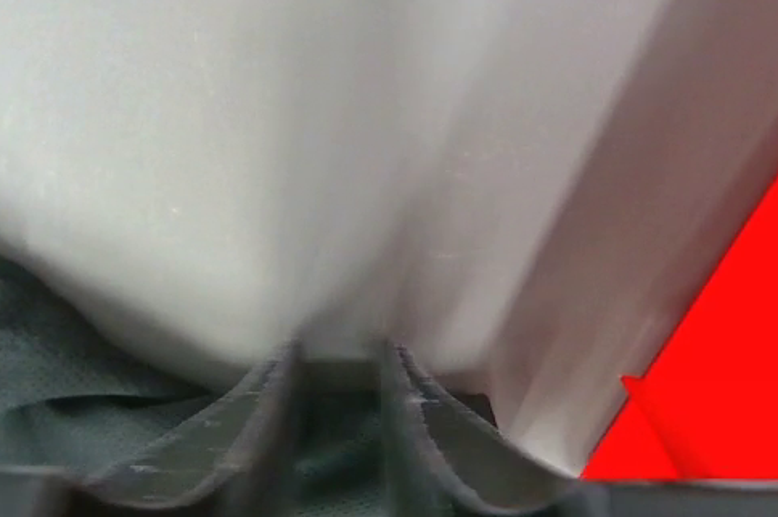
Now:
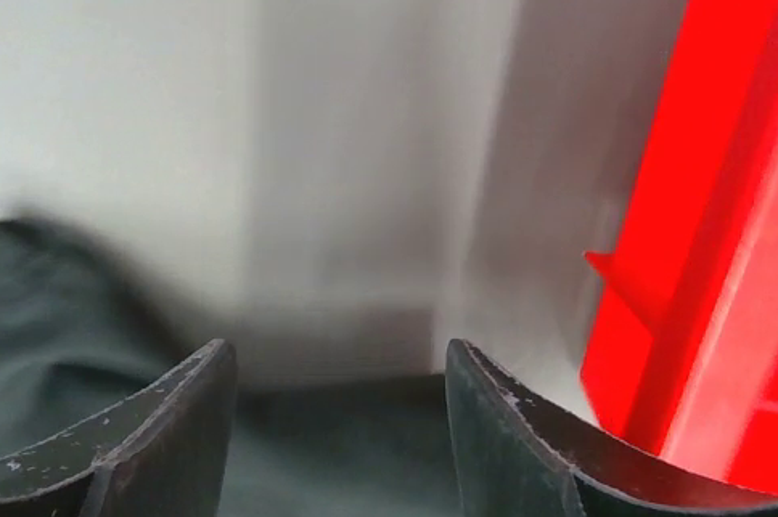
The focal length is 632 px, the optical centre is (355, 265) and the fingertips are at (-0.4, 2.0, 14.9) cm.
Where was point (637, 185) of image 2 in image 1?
[689, 313]
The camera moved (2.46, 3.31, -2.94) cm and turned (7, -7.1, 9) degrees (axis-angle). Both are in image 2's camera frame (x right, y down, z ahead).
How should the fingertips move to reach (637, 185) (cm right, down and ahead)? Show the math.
Same point in image 1: (689, 313)
Lens distortion: small
Without the rotation = (689, 313) rotated by (-7, 7.1, -9) degrees = (812, 334)
Parallax in x = 812 - 637 = 175 px
Pixels from centre = 812 - 355 = 457 px
Depth = (focal length * move right - pixels from centre * move ahead) / parallax = (632 * 2.46 - 457 * (-2.94)) / 175 = (1554.72 - (-1343.58)) / 175 = 2898.3 / 175 = 16.6 cm
Right of the camera = (x - centre x) * depth / focal length = (637 - 355) * 16.6 / 632 = 7.4 cm
Down from the camera = (y - centre y) * depth / focal length = (185 - 265) * 16.6 / 632 = -2.1 cm
Offset = (right, down, depth) - fingertips = (7.4, -2.1, 16.6) - (-0.4, 2.0, 14.9) = (7.8, -4.1, 1.7) cm
Would closing now pinch that exact spot? no
